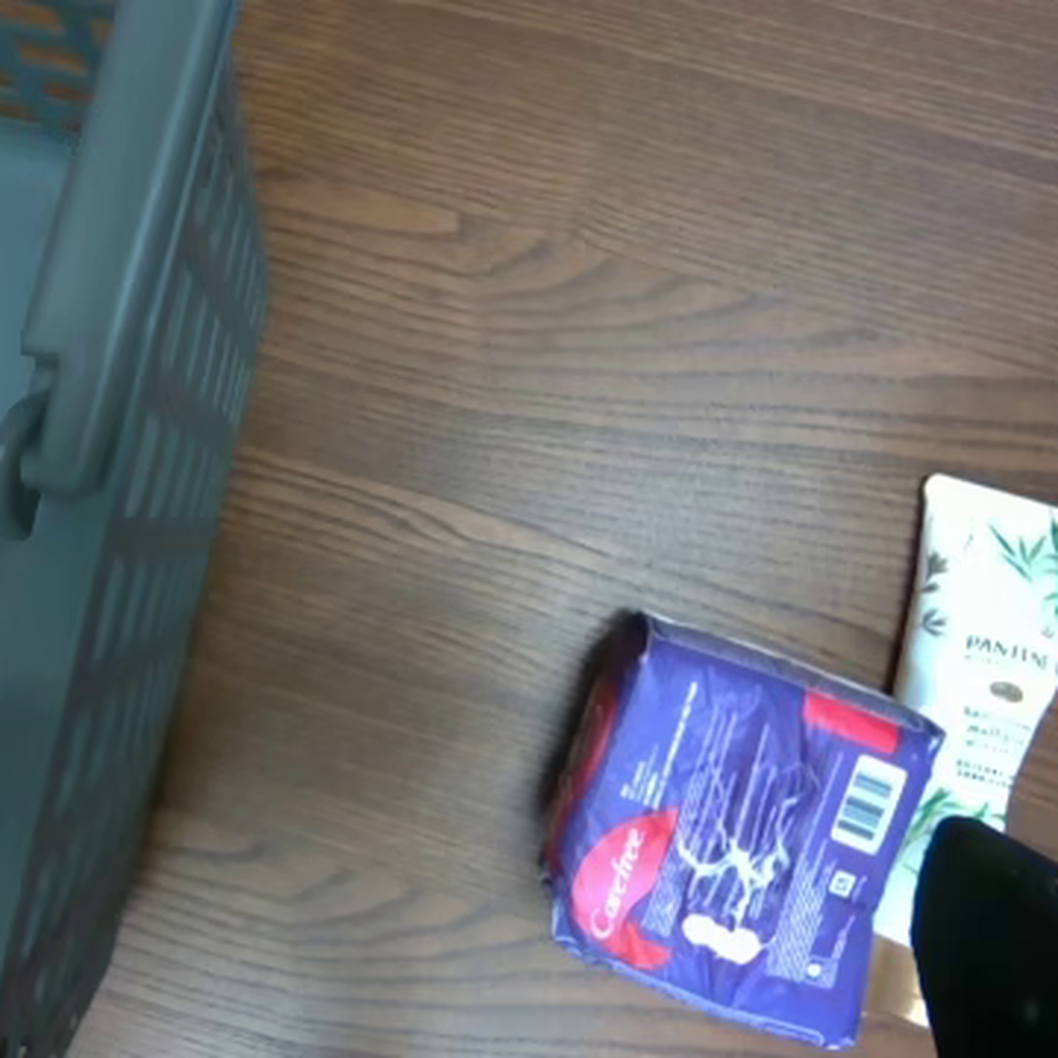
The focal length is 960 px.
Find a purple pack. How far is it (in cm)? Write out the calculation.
Pixel: (745, 777)
Edges: (680, 998), (785, 658)
Span in the image = √((785 - 680)² + (998 - 658)²) = 356 px
True span ≈ 13.1 cm
Distance from the camera = focal length × true span / span in the image = 960 × 13.1 / 356 = 35.3 cm
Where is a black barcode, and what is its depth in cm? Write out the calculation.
Pixel: (877, 780)
Edges: (854, 844), (883, 761)
Span in the image = √((883 - 854)² + (844 - 761)²) = 88 px
True span ≈ 3.2 cm
Distance from the camera = focal length × true span / span in the image = 960 × 3.2 / 88 = 34.9 cm
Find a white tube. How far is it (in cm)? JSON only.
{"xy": [1015, 553], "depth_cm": 38.5}
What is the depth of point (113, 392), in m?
0.14
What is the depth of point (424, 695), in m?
0.41
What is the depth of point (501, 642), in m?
0.41
